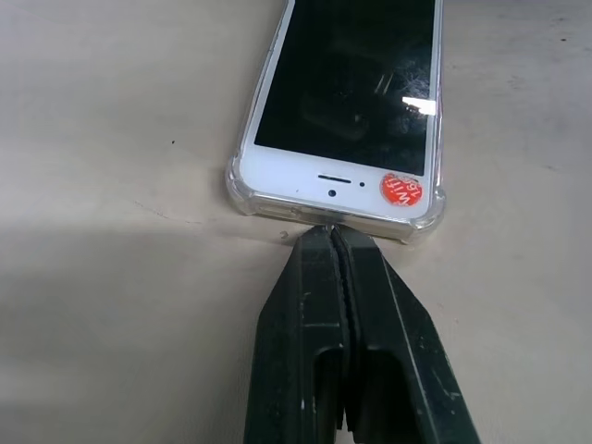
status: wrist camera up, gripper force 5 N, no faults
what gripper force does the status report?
The gripper force is reported as 5 N.
Tell me which of the round orange sticker @ 401,190 and the spot at pixel 395,312 is more distant from the lens.
The round orange sticker @ 401,190 sits farther back.
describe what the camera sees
A white smartphone in a clear case lies face up on a pale, scuffed surface, with the dark gripper fingers closed together just in front of it.
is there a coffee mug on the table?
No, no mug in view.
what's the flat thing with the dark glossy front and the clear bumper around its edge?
That's a white smartphone in a clear case.
From the round orange sticker @ 401,190, how far is the spot at pixel 177,305? I need it in centimeters.
It comes to 6.9 centimeters.
Between the spot at pixel 289,135 and the spot at pixel 12,427, which is further from where the shot was taken?
The spot at pixel 289,135, by depth.
